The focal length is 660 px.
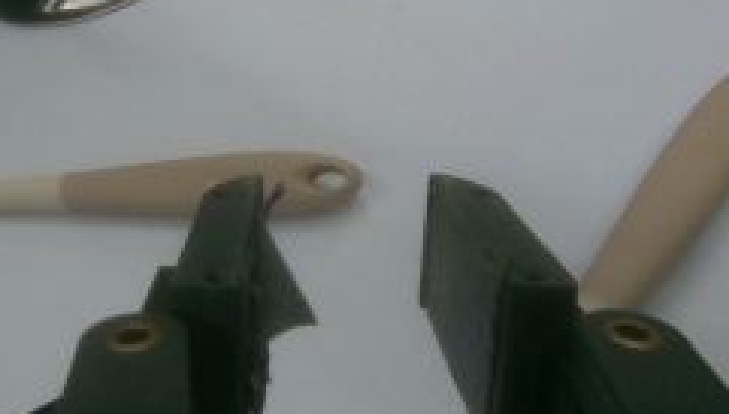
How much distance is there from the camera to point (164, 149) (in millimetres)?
271

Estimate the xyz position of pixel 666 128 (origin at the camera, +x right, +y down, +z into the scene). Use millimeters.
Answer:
(105, -28, 244)

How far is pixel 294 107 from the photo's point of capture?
0.277 metres

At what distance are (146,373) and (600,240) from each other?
0.599 ft

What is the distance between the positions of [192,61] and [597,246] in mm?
195

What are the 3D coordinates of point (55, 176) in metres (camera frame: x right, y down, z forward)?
(-0.126, -0.012, 0.256)

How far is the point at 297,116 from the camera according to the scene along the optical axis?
0.896ft

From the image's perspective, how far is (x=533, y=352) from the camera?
78 mm

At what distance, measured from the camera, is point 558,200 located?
23.1 cm

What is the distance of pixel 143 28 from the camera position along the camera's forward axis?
0.325 metres

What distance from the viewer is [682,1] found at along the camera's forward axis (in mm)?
284

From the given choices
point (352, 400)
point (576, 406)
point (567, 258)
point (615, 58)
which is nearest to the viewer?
point (576, 406)

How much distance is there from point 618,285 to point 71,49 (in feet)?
0.909

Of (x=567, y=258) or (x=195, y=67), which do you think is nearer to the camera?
(x=567, y=258)

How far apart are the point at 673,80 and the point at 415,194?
10.7 centimetres

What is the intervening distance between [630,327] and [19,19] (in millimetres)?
361

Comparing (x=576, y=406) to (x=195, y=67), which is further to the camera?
(x=195, y=67)

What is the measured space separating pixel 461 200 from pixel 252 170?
154 mm

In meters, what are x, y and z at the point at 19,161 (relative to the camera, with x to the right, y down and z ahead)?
(-0.155, -0.020, 0.278)

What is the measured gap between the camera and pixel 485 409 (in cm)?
8.2

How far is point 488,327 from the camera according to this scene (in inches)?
3.14

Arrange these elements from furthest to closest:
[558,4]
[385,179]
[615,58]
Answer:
[558,4]
[615,58]
[385,179]

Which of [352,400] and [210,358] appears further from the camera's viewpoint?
[352,400]
